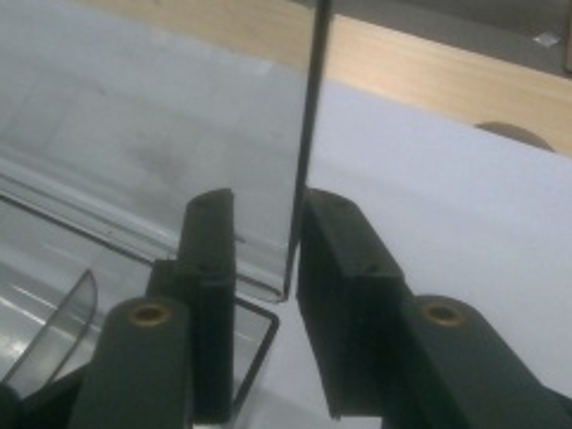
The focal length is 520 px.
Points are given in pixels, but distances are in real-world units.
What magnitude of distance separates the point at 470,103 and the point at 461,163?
7.9 centimetres

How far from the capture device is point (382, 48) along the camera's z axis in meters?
0.33

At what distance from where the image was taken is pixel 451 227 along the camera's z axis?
0.22 meters

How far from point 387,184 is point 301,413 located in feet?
0.35

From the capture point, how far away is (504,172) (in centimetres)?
24.5

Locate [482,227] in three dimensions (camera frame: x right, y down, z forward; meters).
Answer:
(0.080, 0.005, 0.224)

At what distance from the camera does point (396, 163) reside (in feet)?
0.79

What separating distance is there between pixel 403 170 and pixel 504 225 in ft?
0.15

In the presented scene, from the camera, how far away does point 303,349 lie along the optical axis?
180mm

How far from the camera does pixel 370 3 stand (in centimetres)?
168.9

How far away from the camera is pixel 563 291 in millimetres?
209

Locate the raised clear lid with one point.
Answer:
(77, 113)

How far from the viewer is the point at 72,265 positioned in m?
0.18

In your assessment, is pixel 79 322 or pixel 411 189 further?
pixel 411 189

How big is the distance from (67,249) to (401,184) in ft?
0.47

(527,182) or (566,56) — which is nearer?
(527,182)

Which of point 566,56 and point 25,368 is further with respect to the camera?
point 566,56

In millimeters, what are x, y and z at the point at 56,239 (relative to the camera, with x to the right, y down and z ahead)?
(-87, 10, 187)
